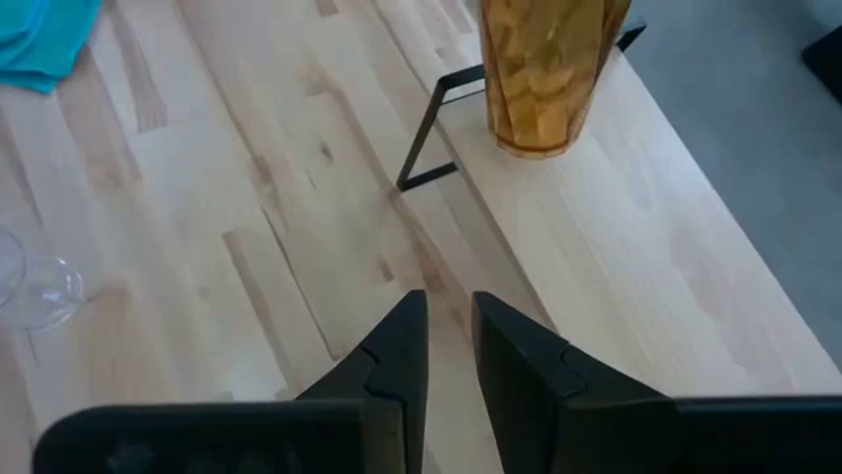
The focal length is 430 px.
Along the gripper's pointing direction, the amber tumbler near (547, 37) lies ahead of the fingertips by 15.0 centimetres.
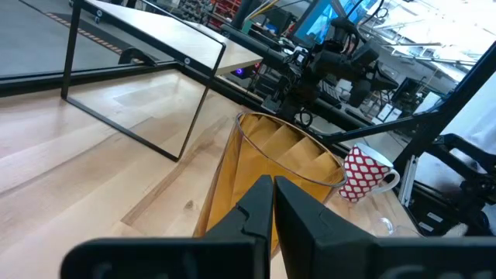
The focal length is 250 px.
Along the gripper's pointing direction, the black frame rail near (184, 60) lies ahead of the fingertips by 25.2 centimetres.
